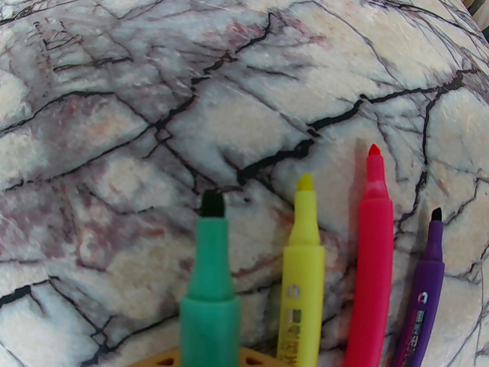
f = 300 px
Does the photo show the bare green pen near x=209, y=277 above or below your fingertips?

above

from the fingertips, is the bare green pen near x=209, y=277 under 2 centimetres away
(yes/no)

no

